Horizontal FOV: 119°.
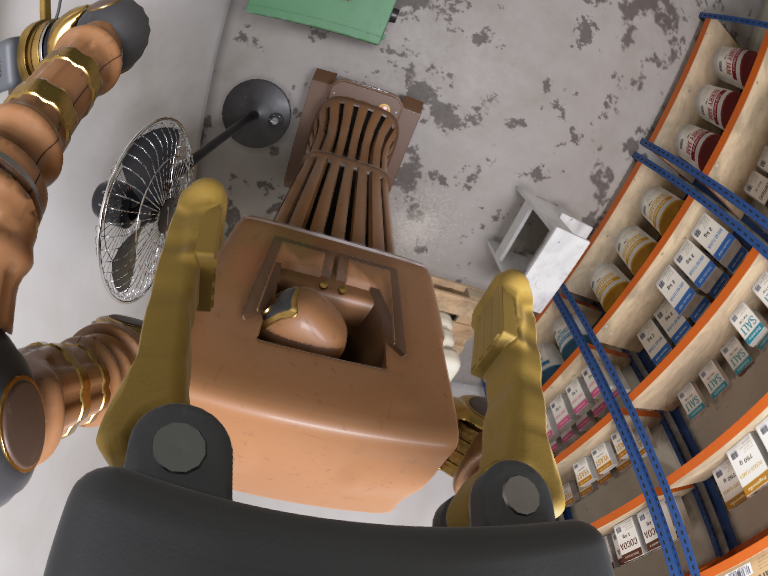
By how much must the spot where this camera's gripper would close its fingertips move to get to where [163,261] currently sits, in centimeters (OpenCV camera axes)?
(-4.7, 0.6, -5.3)

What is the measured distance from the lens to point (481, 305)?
141 millimetres

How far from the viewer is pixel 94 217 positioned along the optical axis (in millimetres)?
830

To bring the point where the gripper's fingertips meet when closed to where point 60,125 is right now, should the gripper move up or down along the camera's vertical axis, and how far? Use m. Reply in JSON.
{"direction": "up", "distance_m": 0.080}

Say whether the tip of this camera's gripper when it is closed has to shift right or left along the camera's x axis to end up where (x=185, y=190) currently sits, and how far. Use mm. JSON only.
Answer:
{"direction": "left", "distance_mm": 56}

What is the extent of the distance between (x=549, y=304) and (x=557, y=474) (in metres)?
2.21

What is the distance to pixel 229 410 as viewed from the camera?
303mm

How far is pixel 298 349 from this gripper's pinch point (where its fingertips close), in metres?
0.28

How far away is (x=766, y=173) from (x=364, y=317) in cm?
207.2

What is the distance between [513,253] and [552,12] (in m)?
1.23

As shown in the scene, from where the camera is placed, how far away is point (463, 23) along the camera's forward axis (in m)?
1.24

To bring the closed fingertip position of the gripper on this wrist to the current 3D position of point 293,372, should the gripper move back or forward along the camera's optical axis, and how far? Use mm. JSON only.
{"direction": "forward", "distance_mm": 215}

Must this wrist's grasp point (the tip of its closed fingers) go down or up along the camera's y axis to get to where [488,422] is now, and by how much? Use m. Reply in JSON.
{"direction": "down", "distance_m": 0.050}

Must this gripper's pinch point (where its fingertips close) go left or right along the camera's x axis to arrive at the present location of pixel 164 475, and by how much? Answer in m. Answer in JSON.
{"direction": "left", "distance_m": 0.025}

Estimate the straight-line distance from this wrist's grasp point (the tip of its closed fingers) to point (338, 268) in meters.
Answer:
0.38

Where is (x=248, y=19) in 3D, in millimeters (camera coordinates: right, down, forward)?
(-569, -1128, 1194)

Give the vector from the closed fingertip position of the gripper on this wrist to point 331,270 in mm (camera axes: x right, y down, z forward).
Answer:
(-63, -11, 363)

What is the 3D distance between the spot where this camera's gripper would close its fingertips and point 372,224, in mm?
578

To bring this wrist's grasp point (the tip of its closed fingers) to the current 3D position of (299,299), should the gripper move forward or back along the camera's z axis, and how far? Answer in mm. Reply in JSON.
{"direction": "forward", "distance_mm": 255}

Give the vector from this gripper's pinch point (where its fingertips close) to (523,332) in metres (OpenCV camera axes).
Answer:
(0.054, 0.027, -0.020)
